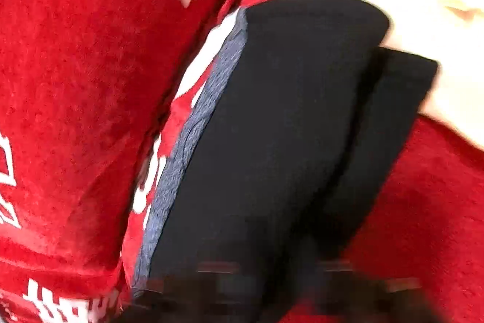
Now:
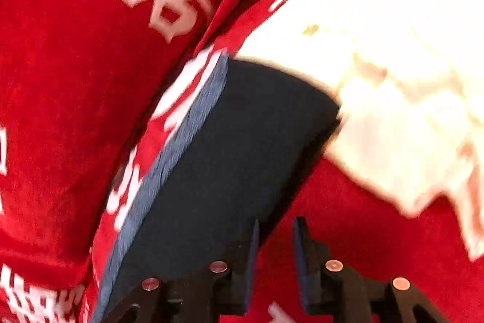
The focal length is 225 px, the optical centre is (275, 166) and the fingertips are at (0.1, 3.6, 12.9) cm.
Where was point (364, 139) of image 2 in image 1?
[463, 95]
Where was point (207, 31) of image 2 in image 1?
out of view
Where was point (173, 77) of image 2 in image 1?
[196, 48]
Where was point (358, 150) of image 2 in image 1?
[460, 108]
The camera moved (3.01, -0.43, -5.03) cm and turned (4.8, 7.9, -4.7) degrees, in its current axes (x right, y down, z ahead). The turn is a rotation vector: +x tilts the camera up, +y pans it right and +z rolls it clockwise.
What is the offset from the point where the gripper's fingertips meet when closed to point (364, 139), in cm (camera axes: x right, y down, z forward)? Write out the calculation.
Match in image 1: (463, 95)
Lens distortion: too large to triangulate
Depth by eye ≈ 14.7 cm
Right of the camera ≈ 6.1 cm
Down from the camera ≈ -1.9 cm
Offset = (right, down, depth) − fingertips = (6.1, -1.9, 14.7) − (0.1, 3.6, 12.9) = (6.0, -5.5, 1.8) cm
Would closing now pinch that exact spot? no
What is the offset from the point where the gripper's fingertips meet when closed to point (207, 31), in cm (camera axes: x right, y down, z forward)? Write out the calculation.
Match in image 1: out of view, so can't triangulate
Depth by eye ≈ 25.2 cm
Right of the camera ≈ -9.2 cm
Down from the camera ≈ -18.0 cm
Offset = (right, down, depth) − fingertips = (-9.2, -18.0, 25.2) − (0.1, 3.6, 12.9) = (-9.3, -21.6, 12.3) cm
Would closing now pinch that exact spot? no
